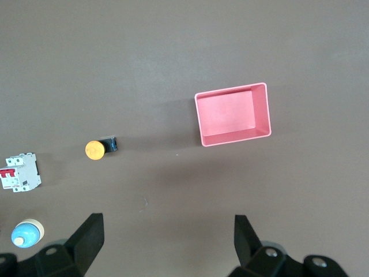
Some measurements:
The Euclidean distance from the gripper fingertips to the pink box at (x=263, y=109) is 37 centimetres.
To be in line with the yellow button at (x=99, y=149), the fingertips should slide 16 centimetres to the left.
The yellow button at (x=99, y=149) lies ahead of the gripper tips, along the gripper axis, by 28 centimetres.
